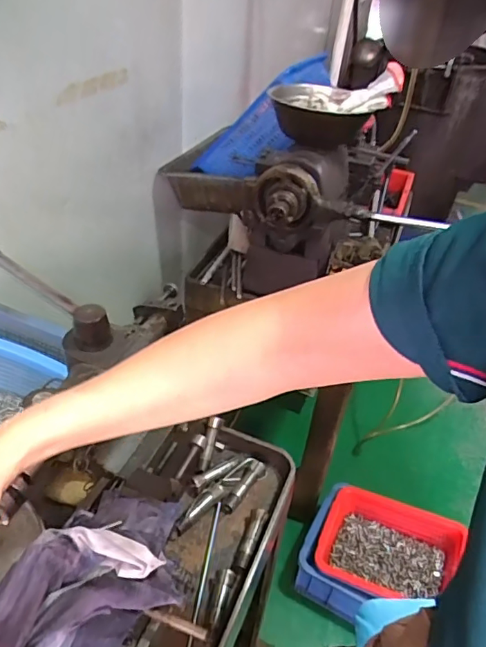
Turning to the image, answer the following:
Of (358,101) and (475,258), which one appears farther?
(358,101)

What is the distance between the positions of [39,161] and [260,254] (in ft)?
1.426

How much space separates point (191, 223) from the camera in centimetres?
144.7

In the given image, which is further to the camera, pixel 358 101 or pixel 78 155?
pixel 78 155

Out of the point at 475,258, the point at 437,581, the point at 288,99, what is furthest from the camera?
the point at 437,581

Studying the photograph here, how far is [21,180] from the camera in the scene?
0.883 metres

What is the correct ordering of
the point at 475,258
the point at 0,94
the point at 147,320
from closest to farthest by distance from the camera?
the point at 475,258, the point at 147,320, the point at 0,94

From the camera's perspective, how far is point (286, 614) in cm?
115.1

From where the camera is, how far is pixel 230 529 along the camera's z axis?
617mm

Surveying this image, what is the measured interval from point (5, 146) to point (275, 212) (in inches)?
17.85

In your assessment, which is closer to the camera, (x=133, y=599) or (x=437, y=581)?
(x=133, y=599)

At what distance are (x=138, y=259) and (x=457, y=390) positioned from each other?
0.990 meters

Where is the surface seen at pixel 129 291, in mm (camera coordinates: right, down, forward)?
(-262, -70, 1158)

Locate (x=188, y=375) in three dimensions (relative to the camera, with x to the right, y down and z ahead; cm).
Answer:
(-3.7, 3.7, 33.9)

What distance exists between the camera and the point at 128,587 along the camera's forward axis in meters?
0.325

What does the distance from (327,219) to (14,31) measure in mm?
549

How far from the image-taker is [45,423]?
1.078 feet

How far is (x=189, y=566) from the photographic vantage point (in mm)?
560

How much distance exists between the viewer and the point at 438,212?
243.9 centimetres

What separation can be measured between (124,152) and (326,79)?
54.0 centimetres

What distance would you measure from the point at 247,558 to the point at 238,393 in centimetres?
31.5

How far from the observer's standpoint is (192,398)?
346 millimetres

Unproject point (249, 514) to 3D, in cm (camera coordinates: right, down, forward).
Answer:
(0.8, 24.8, 62.8)
